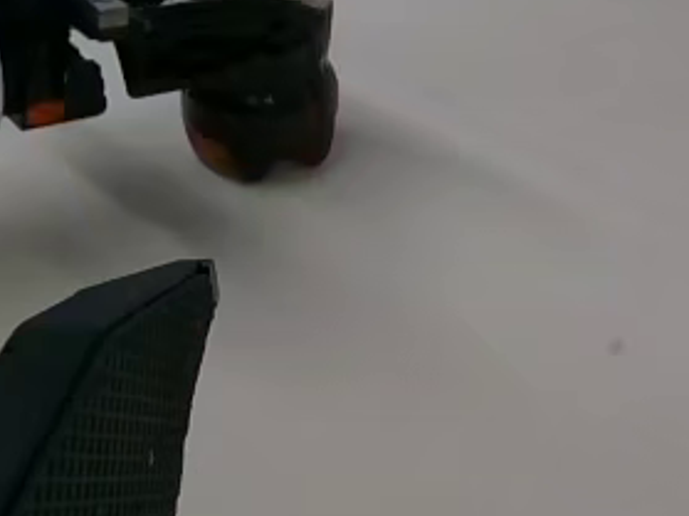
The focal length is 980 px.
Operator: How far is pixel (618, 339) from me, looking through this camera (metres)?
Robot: 0.322 metres.
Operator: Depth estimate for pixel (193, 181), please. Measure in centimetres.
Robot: 41.1 centimetres.
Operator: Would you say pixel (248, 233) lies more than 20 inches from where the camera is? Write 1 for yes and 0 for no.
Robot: 0
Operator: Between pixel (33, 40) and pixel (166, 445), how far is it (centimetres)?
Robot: 25.8 centimetres.
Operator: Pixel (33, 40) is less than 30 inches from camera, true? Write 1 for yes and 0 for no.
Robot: 1
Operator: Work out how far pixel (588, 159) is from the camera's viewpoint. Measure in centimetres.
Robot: 41.7 centimetres.
